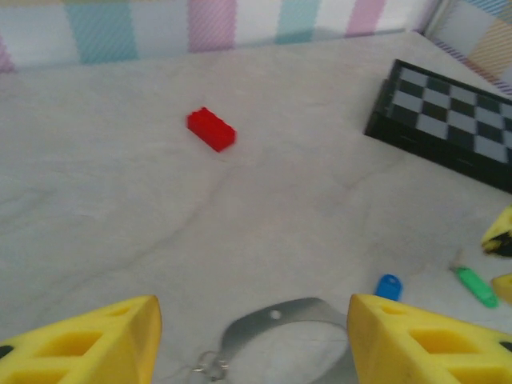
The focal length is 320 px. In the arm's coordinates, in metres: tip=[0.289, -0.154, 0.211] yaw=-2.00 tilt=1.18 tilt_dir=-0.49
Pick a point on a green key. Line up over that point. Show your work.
Green key: at (477, 286)
Going straight down, the gripper lands: below the image
Gap right in the image ≈ 0.263 m
Gap up in the image ≈ 0.105 m
Image right, in the arm's axes = (cos(yaw), sin(yaw)) = (cos(-2.00), sin(-2.00)) = (-0.416, -0.909)
Image up, in the arm's axes = (-sin(yaw), cos(yaw)) = (0.909, -0.416)
Move = gap right × image right + gap up × image up = 0.263 × (-0.416, -0.909) + 0.105 × (0.909, -0.416) = (-0.014, -0.283) m
Goal = tip + move = (0.289, -0.154) + (-0.014, -0.283) = (0.275, -0.437) m
Length of the move = √((-0.014)² + (-0.283)²) = 0.283 m
Lined up before the move (within 0.02 m)? 0.283 ≥ 0.02, so no
